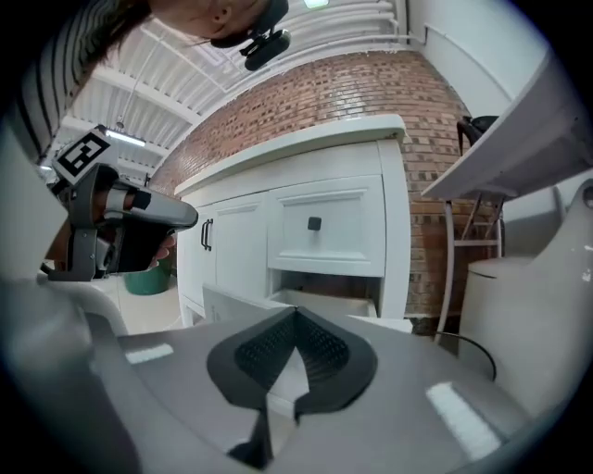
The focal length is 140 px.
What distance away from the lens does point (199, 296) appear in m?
0.531

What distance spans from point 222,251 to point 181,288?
1.531 feet

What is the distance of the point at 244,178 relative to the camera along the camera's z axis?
1.441 feet

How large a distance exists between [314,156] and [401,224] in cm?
26.5

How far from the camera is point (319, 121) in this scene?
0.843 metres

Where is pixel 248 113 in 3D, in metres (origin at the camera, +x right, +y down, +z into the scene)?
(-0.526, -1.354, 1.176)

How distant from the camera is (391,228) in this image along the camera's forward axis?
253 millimetres

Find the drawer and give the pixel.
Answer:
[326, 302]

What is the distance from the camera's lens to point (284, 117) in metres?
0.971

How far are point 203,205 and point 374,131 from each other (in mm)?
672

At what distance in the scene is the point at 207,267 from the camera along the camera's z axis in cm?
50.6

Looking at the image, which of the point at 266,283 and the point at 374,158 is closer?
the point at 374,158

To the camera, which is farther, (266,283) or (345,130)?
(266,283)

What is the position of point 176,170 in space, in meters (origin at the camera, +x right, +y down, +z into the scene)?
(-2.167, -1.199, 1.899)

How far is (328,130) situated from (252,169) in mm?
267

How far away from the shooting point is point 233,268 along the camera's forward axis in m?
0.438

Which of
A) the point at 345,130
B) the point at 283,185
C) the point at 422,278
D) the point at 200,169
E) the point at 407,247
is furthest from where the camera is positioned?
the point at 200,169

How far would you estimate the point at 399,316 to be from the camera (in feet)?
0.758
